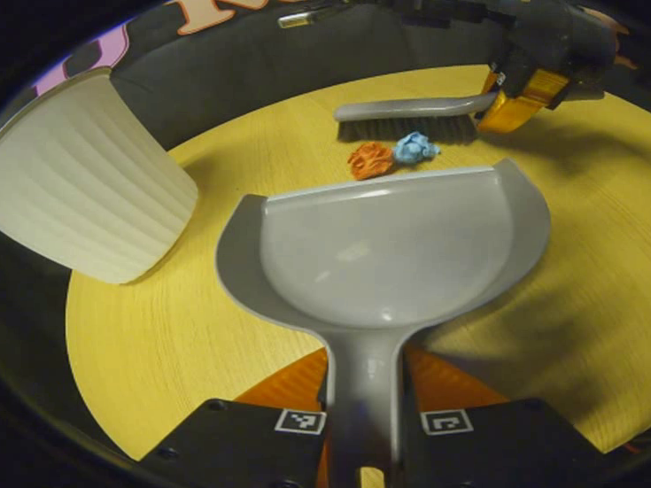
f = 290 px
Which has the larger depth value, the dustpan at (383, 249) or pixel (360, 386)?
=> The dustpan at (383, 249).
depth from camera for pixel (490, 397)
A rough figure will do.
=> Depth: 8 cm.
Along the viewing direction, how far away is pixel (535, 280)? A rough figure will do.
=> Roughly 15 cm from the viewpoint.
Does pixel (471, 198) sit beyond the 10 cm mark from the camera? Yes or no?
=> yes
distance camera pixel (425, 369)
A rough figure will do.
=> Its depth is about 10 cm.
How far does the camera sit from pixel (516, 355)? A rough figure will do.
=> It's about 12 cm away.
